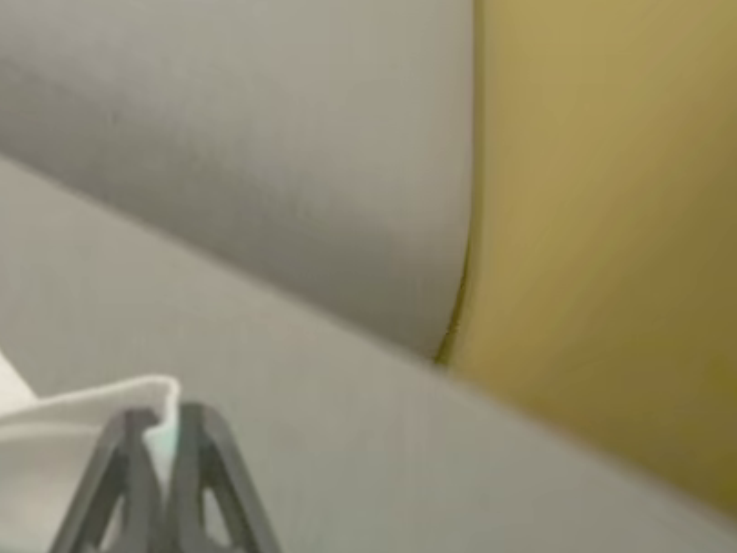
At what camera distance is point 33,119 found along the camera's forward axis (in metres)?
0.463

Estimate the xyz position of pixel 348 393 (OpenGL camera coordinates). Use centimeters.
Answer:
(-0.7, -4.0, -30.8)

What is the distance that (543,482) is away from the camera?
327 millimetres

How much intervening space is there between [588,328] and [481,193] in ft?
0.691

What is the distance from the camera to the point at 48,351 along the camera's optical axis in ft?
0.794

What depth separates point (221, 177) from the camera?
483 mm

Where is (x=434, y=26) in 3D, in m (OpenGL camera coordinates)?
(0.047, 0.198, -0.771)

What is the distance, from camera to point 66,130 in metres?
0.466

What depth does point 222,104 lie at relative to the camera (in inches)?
19.72

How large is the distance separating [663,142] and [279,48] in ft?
0.747

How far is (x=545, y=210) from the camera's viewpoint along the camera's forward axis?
543mm

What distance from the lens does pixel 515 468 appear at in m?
0.324

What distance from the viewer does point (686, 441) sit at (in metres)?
0.457

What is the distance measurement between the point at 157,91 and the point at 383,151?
0.138m

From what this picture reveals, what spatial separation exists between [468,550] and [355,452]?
43 millimetres

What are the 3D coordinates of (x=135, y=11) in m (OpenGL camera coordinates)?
(-0.133, 0.153, -0.517)

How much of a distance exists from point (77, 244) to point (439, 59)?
48.1 centimetres
